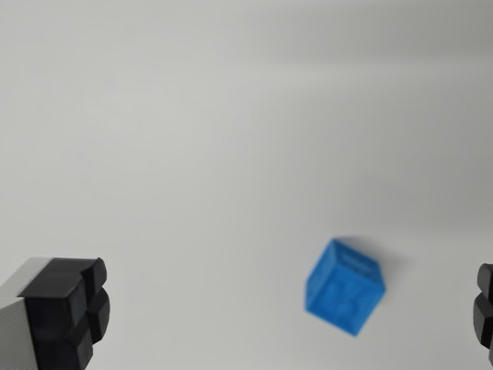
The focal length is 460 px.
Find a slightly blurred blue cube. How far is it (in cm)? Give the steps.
Pixel: (344, 286)
Opposite edges: (325, 320), (365, 253)
Size in the image = √((365 - 325)² + (320 - 253)²) = 78 px
Physical size ≈ 7.2 cm
Distance from the camera = focal length × physical size / size in the image = 460 × 7.2 / 78 = 42.5 cm
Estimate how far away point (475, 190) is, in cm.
44.0
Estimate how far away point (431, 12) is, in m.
0.409
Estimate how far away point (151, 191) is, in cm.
45.5
